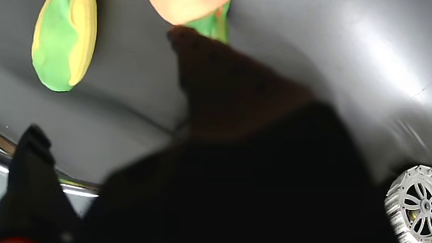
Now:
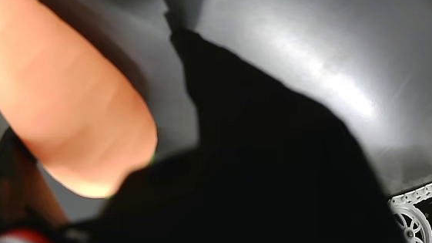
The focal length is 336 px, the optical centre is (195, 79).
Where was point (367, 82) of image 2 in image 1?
[396, 8]
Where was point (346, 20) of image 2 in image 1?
out of view
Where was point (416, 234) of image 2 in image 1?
out of view
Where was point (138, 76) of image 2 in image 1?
out of view
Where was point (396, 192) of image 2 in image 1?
[424, 161]
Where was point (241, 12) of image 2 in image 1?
out of view
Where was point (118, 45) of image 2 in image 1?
out of view
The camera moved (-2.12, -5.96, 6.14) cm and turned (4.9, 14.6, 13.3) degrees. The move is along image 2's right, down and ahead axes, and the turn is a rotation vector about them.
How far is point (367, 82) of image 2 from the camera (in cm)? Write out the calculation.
Same point in image 1: (396, 8)
Lens distortion: too large to triangulate
Depth by eye ~ 16.8 cm
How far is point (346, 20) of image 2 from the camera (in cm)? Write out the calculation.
Same point in image 1: out of view, so can't triangulate
Depth by eye ~ 13.7 cm
